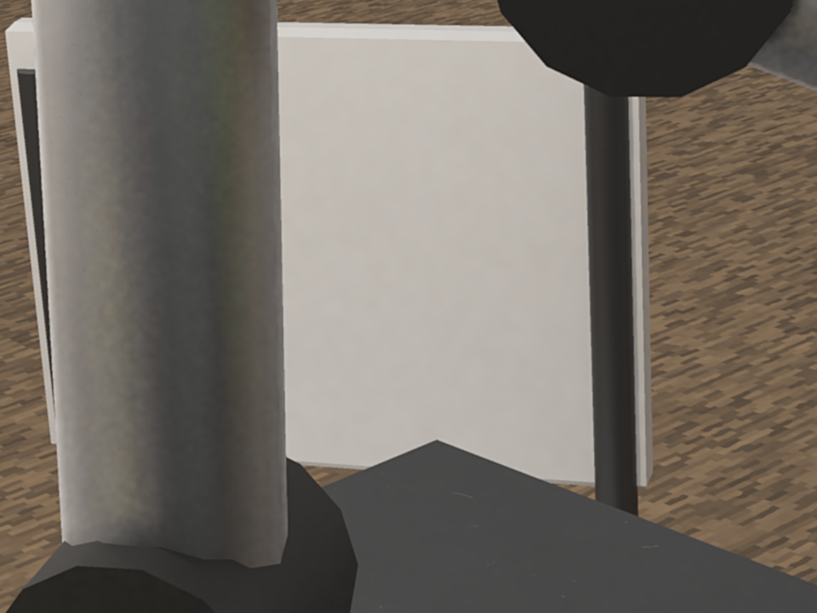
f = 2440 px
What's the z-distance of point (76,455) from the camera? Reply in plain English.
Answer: Maybe 703 mm.
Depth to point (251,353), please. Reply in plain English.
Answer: 692 mm.
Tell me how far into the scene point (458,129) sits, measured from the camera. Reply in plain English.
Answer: It's roughly 1528 mm from the lens.
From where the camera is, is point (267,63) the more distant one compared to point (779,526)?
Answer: Nope.
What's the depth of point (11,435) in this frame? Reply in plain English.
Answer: 3143 mm.
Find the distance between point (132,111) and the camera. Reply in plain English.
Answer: Looks like 654 mm.
